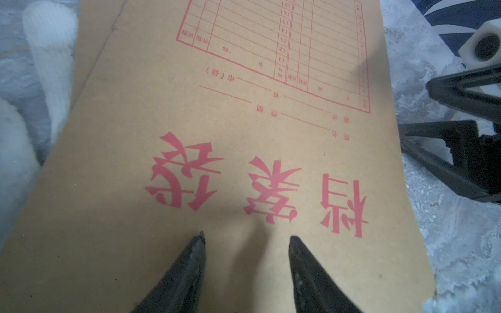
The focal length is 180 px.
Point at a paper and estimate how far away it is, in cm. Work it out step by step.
Location: (230, 133)
Edge pixels: (49, 156), (400, 156)
Size in pixels = 400 - 49 = 351 px
Physical size ~ 23.5 cm
Distance from the camera = focal length * physical size / size in pixels = 180 * 23.5 / 351 = 12.1 cm
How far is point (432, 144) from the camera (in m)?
0.177
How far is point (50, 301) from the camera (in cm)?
6.9
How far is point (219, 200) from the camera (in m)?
0.095
